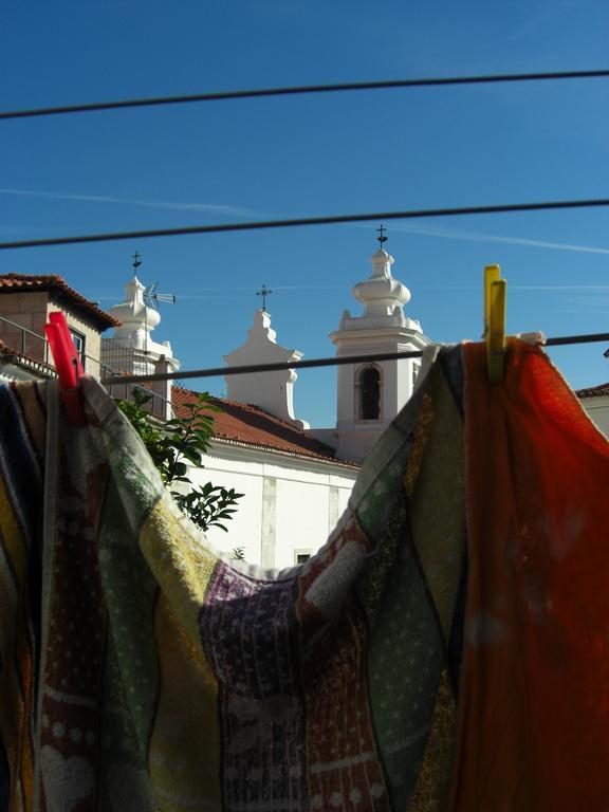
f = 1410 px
To fit around the yellow clothespin located at (x=495, y=321), the fingers should spread 1.2 cm.
The real-world distance between the yellow clothespin located at (x=495, y=321) and the red clothespin located at (x=66, y=366) is approximately 26.9 cm.
The longest visible dimension of the red clothespin located at (x=66, y=366) is 7.2 cm.
